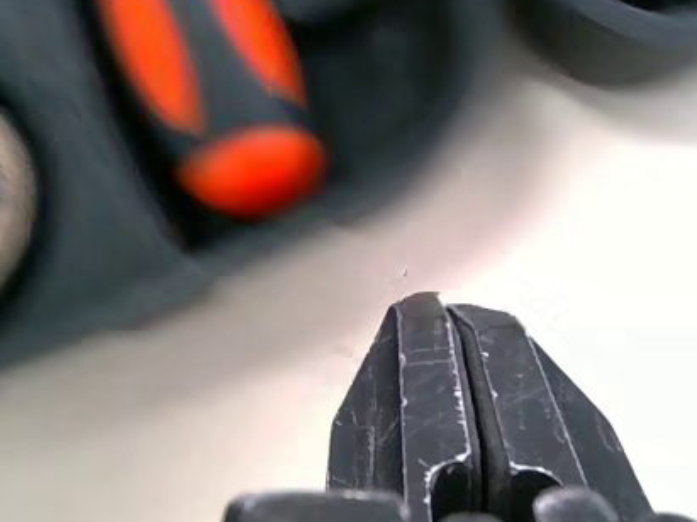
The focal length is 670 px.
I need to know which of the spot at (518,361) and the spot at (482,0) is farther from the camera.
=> That would be the spot at (482,0).
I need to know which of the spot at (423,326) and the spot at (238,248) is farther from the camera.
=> That would be the spot at (238,248).
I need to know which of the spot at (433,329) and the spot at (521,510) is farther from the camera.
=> That would be the spot at (433,329).
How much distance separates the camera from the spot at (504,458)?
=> Estimated at 0.061 metres.
